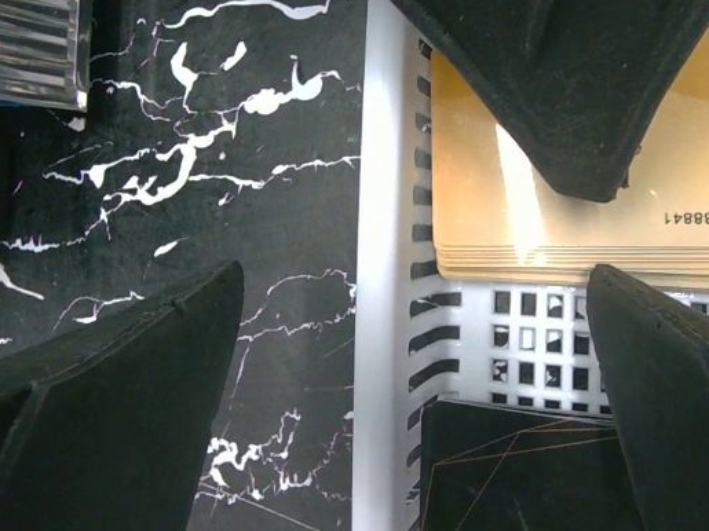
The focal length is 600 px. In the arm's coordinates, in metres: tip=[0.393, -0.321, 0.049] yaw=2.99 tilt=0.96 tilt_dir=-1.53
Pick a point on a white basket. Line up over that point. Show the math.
White basket: at (446, 345)
Spot straight below the gripper: (411, 277)
Offset right in the picture: about 0.003 m
Offset up in the picture: about -0.021 m
Picture right, in the arm's axes = (cos(yaw), sin(yaw)) = (cos(2.99), sin(2.99)) = (-0.989, 0.151)
Picture up, in the arm's axes = (-sin(yaw), cos(yaw)) = (-0.151, -0.989)
Move = offset right * picture right + offset up * picture up = 0.003 * (-0.989, 0.151) + (-0.021) * (-0.151, -0.989) = (0.000, 0.021) m
Goal = tip + move = (0.393, -0.321) + (0.000, 0.021) = (0.393, -0.300) m
Length of the move = sqrt(0.000^2 + 0.021^2) = 0.021 m
Lined up to begin with (within 0.02 m)? 0.021 >= 0.02, so no
